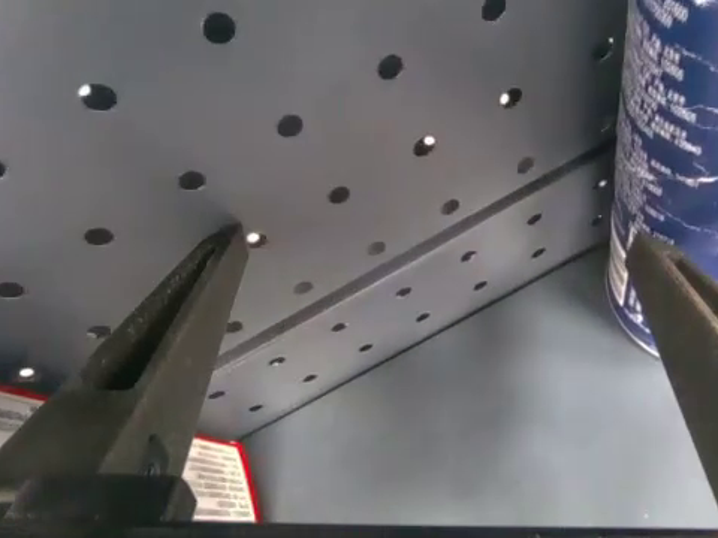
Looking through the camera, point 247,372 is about 166 mm away.
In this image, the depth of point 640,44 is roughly 91 mm.
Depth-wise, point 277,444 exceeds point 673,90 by 106 mm.
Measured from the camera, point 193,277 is 107 mm away.
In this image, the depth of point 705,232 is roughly 107 mm.
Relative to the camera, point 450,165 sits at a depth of 123 mm.
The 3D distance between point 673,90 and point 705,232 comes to 37 mm.
